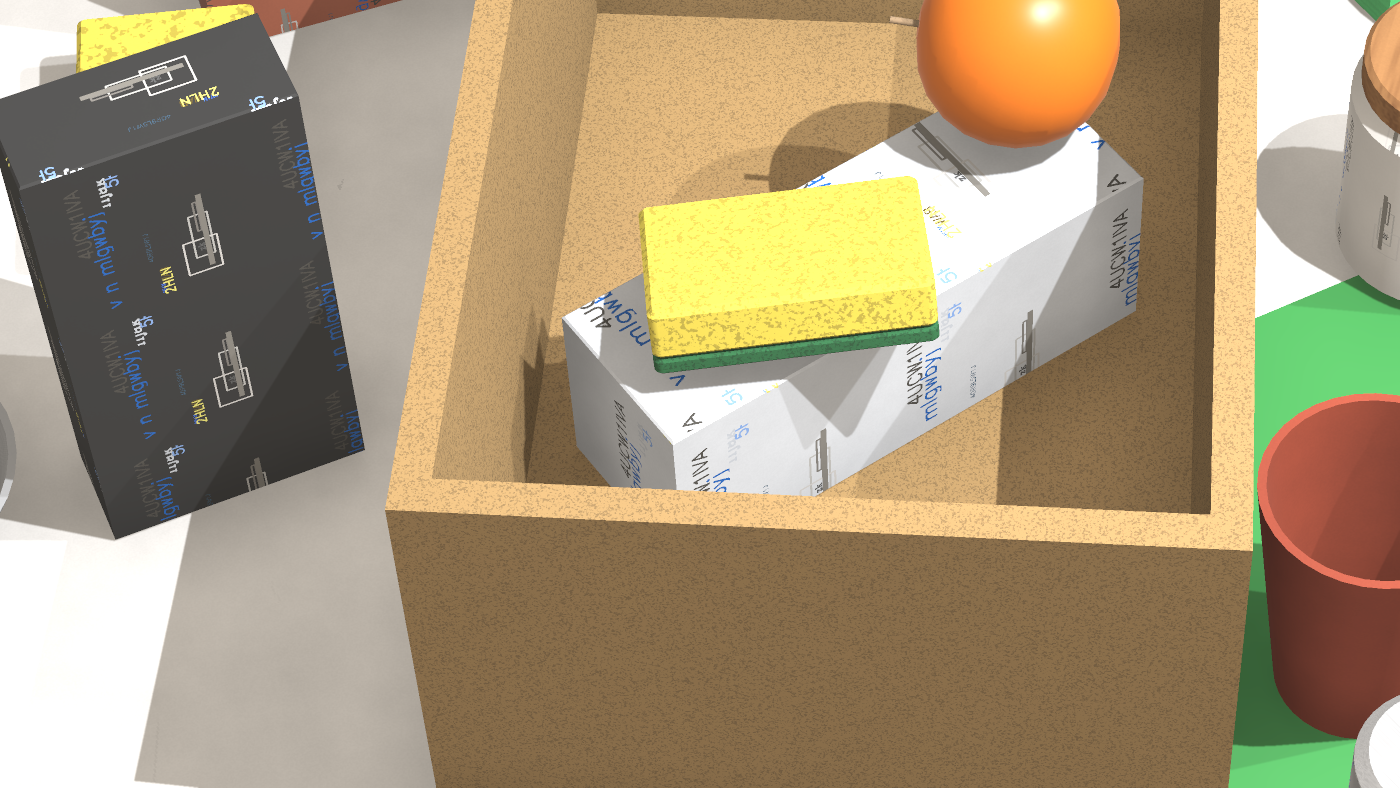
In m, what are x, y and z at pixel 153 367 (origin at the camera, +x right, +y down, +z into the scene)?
(-0.186, -0.009, 1.350)

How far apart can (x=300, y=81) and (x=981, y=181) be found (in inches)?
11.80

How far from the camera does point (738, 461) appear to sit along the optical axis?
1358 mm

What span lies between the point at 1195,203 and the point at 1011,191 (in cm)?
11.8

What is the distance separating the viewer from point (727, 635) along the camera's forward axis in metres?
1.234

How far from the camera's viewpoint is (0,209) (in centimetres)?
151.0

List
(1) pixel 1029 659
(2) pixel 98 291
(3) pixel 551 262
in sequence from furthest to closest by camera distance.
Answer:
(3) pixel 551 262
(2) pixel 98 291
(1) pixel 1029 659

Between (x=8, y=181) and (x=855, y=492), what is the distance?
318 mm

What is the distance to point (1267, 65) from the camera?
60.03 inches

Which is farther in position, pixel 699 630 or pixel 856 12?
pixel 856 12

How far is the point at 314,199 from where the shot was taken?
52.00 inches

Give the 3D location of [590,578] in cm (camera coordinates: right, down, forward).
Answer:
(-3.4, 5.7, 121.7)

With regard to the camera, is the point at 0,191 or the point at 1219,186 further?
the point at 0,191

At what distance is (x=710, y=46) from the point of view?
5.053ft

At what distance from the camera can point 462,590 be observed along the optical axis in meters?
1.229

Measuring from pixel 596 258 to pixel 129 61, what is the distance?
0.242m

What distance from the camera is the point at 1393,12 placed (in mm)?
1402
